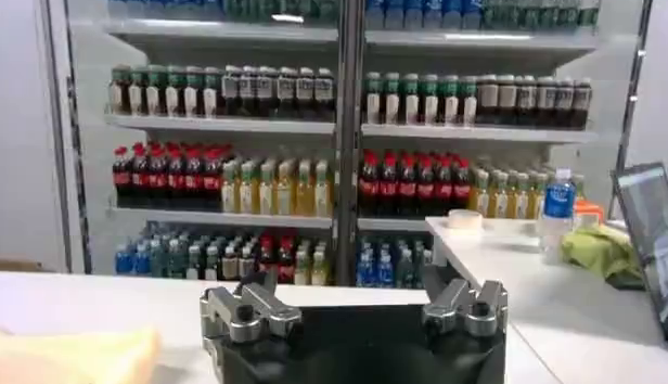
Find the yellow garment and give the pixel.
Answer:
(74,360)

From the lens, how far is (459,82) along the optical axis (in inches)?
53.44

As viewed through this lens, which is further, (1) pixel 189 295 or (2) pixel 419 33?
(2) pixel 419 33

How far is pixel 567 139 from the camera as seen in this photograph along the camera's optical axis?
1336mm

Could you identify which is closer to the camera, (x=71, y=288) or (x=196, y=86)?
(x=71, y=288)

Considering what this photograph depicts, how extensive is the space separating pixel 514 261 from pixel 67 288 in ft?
2.905

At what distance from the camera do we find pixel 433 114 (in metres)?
1.375

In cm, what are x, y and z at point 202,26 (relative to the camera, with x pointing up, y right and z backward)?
(60.2, -48.1, -132.6)

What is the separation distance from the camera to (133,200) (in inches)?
57.40

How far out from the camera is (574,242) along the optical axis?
77.6 cm

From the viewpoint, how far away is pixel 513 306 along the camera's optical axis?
0.591 meters

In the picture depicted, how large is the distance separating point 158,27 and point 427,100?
1.028m

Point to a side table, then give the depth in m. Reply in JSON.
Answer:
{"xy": [555, 306], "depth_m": 0.596}

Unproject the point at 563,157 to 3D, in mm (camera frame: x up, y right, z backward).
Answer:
(158, 1064, -1633)

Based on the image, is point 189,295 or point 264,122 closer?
point 189,295

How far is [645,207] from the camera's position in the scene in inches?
22.81

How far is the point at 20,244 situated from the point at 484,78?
2.690 m

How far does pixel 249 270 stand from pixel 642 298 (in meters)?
1.208

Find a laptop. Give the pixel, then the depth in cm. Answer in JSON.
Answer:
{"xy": [655, 247], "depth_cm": 56.4}

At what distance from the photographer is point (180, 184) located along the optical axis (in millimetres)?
1423
